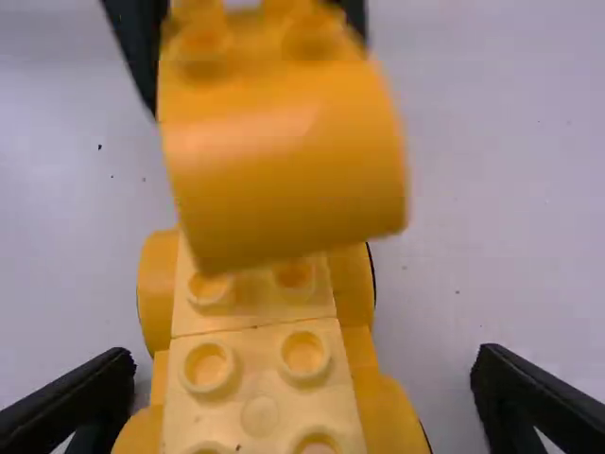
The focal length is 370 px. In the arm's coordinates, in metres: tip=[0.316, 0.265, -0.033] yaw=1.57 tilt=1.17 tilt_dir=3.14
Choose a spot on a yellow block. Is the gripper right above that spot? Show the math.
Yellow block: at (280, 125)
Spot straight below the gripper: (306, 367)
Gap right in the picture: about -0.003 m
Gap up in the picture: about 0.009 m
Picture right, in the arm's axes = (cos(yaw), sin(yaw)) = (cos(1.57), sin(1.57)) = (0.001, 1.000)
Picture up, in the arm's axes = (-sin(yaw), cos(yaw)) = (-1.000, 0.001)
Move = gap right * picture right + gap up * picture up = -0.003 * (0.001, 1.000) + 0.009 * (-1.000, 0.001) = (-0.009, -0.003) m
New position = tip + move = (0.316, 0.265) + (-0.009, -0.003) = (0.307, 0.262) m
Distance to move = sqrt((-0.009)^2 + (-0.003)^2) = 0.009 m
Lined up (within 0.02 m)? 0.009 < 0.02, so yes
